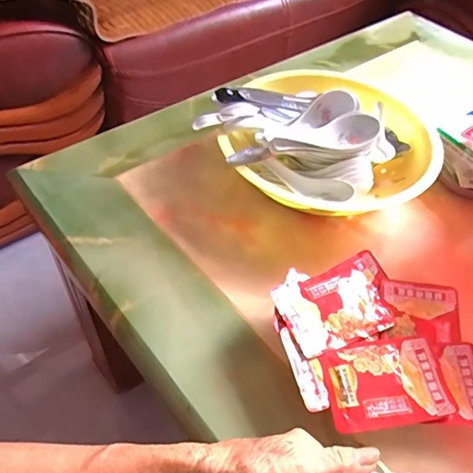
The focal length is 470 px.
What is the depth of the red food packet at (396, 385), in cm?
38.5
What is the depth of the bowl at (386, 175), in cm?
56.1
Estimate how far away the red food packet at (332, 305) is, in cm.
42.8
